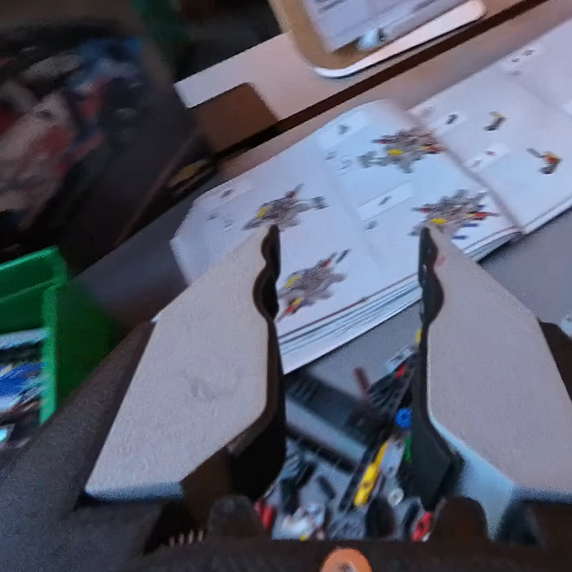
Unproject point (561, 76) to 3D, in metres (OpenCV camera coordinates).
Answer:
(0.291, -0.219, 0.415)

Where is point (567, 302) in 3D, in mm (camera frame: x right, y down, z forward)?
(220, 13, 312)

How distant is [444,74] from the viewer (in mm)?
468

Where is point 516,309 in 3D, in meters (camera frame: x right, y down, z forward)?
(0.051, 0.005, 0.090)

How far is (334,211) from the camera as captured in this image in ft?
1.334

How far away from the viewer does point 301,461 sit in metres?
0.314

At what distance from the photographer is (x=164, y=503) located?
6.6 cm

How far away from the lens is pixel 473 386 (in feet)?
0.244

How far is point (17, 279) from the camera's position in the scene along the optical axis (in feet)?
1.153

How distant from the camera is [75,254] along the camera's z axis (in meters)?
0.451

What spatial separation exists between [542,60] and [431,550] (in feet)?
1.772

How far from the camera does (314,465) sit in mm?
310

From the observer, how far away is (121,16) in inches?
13.61
